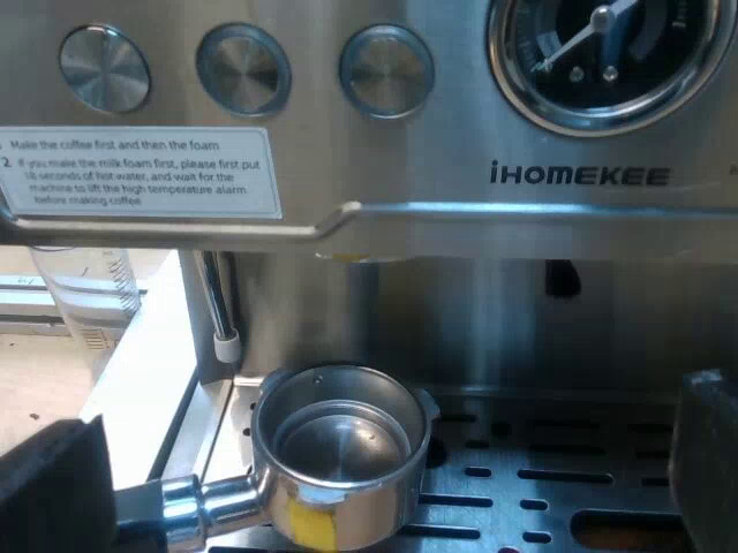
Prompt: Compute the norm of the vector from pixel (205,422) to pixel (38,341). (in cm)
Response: My estimate is 19.4cm.

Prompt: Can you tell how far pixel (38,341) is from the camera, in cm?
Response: The camera is 48.3cm from pixel (38,341).

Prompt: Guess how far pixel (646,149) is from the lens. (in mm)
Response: The camera is 157mm from pixel (646,149).

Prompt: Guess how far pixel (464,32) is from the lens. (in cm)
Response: Somewhere near 14.5cm.

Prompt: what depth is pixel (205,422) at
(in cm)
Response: Depth: 35.7cm.

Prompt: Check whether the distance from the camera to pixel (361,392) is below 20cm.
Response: Nope.

